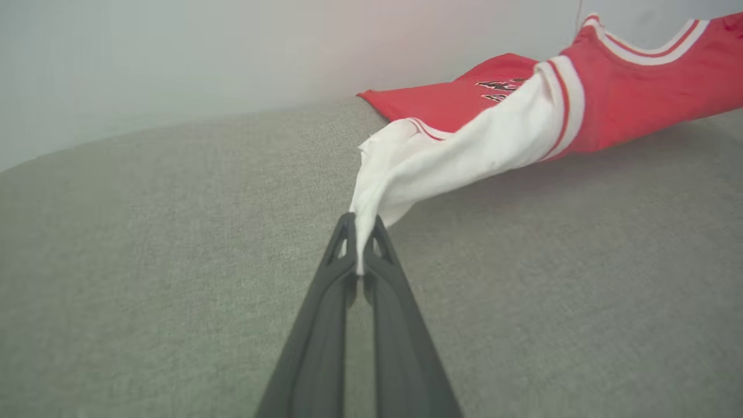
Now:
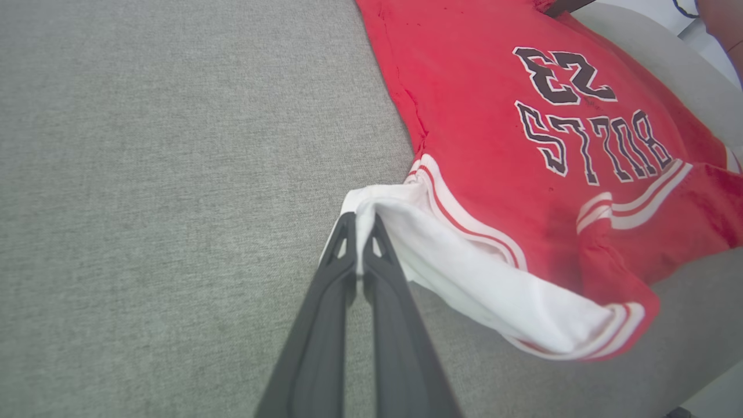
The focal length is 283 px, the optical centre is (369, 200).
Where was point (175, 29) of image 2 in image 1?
[265, 220]
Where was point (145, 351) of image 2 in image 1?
out of view
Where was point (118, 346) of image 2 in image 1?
out of view
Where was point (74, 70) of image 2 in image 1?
[164, 299]
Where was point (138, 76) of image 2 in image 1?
[238, 300]
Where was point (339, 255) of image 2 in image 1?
on the gripper
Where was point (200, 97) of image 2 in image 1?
hidden
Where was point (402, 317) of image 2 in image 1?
on the gripper
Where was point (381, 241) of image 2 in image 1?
on the gripper
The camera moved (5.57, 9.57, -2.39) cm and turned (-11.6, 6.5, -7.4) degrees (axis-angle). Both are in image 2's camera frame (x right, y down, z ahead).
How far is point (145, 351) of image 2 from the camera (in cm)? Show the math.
Match in image 1: out of view, so can't triangulate
Depth by eye ≈ 12.0 cm
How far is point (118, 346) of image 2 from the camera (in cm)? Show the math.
Match in image 1: out of view, so can't triangulate
Depth by eye ≈ 11.9 cm
